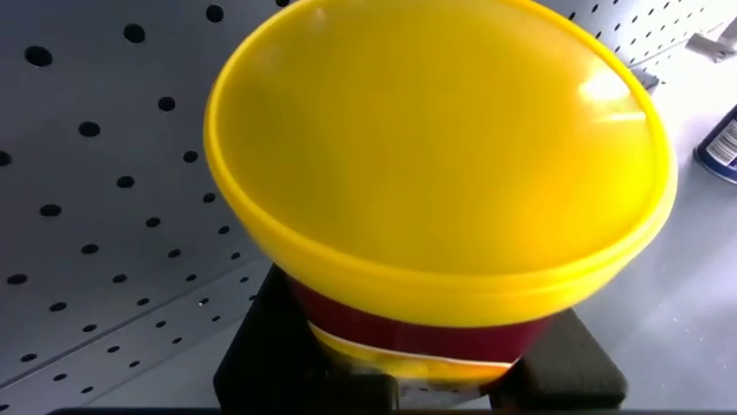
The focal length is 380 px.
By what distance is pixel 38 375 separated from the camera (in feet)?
0.625

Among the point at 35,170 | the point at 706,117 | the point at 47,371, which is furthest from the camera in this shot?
the point at 706,117

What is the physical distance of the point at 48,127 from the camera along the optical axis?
5.43 inches

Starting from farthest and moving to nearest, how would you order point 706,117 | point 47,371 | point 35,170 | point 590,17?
point 706,117
point 590,17
point 47,371
point 35,170

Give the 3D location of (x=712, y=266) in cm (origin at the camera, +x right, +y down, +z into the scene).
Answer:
(25.4, 3.8, 28.2)

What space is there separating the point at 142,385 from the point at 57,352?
0.052 meters

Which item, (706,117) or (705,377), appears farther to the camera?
(706,117)

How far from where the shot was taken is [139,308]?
204 millimetres

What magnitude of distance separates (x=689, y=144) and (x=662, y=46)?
0.348 ft

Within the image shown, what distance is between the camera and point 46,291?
168 mm

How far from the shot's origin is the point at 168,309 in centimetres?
21.6

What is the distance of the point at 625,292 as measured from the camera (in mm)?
265

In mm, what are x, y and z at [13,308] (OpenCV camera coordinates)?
(-162, 41, 164)

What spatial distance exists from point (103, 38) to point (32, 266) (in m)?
0.102

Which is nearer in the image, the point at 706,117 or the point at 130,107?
the point at 130,107

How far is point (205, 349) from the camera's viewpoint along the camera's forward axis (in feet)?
0.782

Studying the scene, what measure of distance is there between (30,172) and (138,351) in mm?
122

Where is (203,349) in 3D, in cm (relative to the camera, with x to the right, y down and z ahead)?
(-11.0, 8.6, 23.8)

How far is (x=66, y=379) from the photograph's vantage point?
7.89 inches

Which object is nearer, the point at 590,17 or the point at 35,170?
the point at 35,170

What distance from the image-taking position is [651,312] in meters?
0.255

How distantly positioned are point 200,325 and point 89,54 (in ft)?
0.544

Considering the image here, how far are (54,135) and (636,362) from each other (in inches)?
12.76
